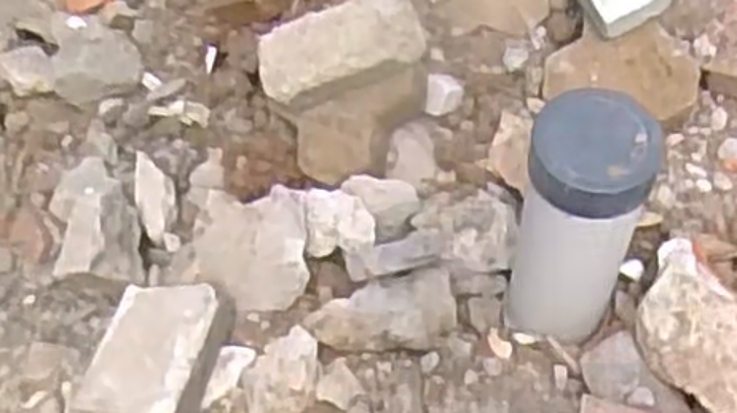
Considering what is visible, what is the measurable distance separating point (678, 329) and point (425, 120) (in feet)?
1.483

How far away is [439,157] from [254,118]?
0.256 metres

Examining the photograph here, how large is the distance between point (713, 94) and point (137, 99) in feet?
2.538

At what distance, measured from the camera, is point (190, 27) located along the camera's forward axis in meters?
1.519

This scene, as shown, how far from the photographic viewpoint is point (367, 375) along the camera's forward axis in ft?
3.824

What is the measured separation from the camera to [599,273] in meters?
1.119

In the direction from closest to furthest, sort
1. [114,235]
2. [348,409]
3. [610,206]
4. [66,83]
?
[610,206] < [348,409] < [114,235] < [66,83]

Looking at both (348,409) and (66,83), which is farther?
(66,83)

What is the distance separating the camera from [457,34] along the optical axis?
1.457 meters

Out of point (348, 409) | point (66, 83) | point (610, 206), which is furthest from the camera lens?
point (66, 83)

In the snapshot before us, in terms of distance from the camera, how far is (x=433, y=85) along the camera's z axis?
1.381 meters

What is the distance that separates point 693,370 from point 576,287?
0.149 metres

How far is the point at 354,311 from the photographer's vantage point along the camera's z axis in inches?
46.41

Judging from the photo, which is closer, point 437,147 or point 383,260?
point 383,260

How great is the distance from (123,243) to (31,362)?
0.167 m

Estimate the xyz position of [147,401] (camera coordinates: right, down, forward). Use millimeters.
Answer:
(-221, 195, 1091)

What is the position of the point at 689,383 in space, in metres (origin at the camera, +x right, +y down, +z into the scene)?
(0.330, 0.182, 1.080)

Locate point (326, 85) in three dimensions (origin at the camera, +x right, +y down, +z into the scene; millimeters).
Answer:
(-52, -150, 1329)

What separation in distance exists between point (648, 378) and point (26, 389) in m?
0.660

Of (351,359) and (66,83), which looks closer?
(351,359)

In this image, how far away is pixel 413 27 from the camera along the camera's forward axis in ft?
4.265

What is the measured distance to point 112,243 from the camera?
1249 millimetres

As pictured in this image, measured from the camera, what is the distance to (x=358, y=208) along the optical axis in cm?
125.6
